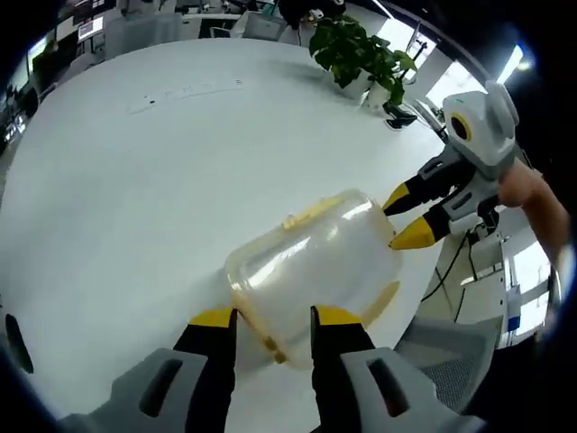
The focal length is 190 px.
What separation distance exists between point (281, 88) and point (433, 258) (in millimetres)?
548

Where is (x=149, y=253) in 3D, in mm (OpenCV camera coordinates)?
(-142, 37, 166)

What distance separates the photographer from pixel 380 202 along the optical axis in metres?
0.323

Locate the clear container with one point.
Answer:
(312, 262)

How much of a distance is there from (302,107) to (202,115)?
0.229m

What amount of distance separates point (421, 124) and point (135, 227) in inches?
58.04

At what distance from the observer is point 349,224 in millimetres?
169

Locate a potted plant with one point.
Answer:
(359, 57)

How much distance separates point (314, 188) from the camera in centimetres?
28.0

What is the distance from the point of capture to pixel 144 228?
0.174 m

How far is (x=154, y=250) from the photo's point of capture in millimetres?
170

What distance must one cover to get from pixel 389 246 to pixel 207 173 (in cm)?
23.5

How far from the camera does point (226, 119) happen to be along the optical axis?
29.1 cm

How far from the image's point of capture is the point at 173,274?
0.167 meters

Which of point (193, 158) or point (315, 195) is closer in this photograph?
point (193, 158)

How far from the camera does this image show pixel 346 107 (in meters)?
0.480

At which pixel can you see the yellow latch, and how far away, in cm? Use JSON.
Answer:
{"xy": [261, 329], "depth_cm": 11.3}

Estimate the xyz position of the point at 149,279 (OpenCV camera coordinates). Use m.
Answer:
(-0.137, 0.063, 0.155)

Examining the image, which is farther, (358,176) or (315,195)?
(358,176)

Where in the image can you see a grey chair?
(455, 347)

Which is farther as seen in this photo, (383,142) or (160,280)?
(383,142)
